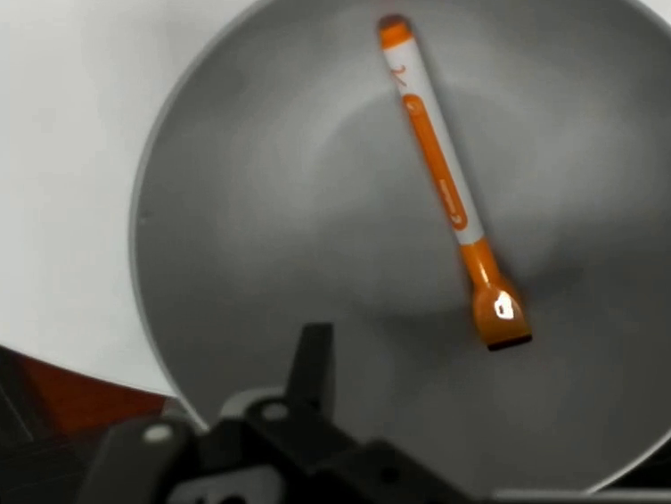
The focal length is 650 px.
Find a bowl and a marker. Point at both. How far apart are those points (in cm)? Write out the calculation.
Bowl: at (238, 175), depth ~ 20.1 cm
Marker: at (438, 156), depth ~ 20.6 cm
Difference across the image ~ 6.2 cm
Depth difference = 20.6 - 20.1 = 0.5 cm
Distance = sqrt(difference across the image**2 + depth difference**2) = sqrt(6.2**2 + 0.5**2) = 6.2 cm
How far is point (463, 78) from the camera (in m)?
0.208
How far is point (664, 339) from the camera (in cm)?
19.9
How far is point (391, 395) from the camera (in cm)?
22.1
